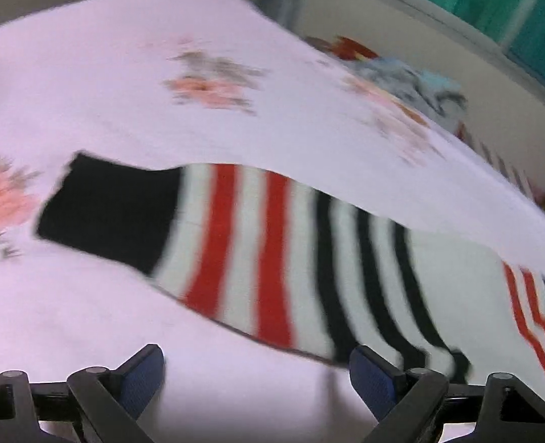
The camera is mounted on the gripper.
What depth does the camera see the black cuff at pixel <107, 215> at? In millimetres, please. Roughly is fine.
190 millimetres.

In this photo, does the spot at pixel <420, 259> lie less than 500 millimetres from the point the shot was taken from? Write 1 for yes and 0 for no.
1

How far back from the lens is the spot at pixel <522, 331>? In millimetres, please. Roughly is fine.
257 millimetres.

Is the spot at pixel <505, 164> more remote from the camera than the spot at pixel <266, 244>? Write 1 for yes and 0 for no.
1

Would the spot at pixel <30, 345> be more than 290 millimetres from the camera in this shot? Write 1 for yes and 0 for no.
0

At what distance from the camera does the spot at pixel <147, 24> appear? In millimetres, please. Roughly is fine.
377 millimetres.

